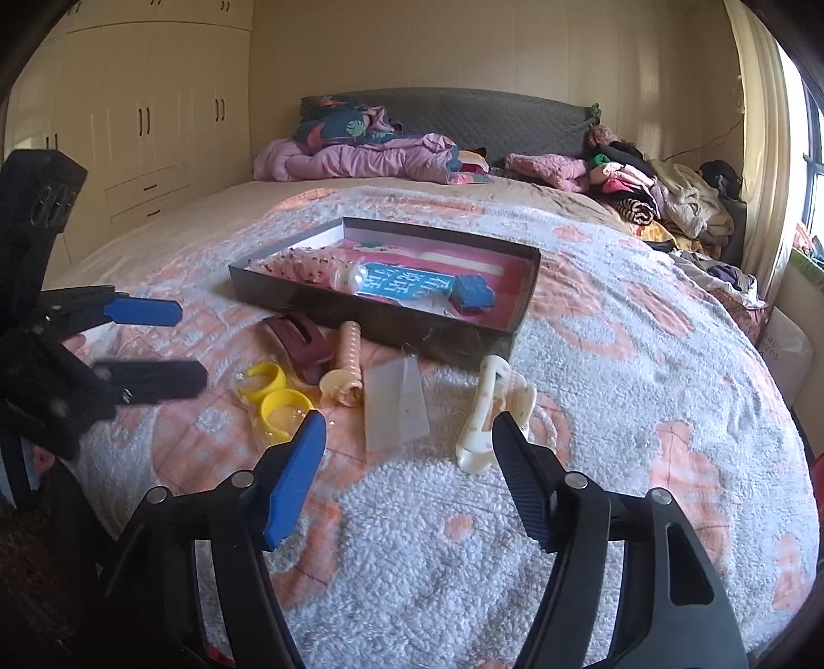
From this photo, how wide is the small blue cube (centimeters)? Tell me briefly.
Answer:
To grasp the small blue cube, the gripper must open about 4 cm.
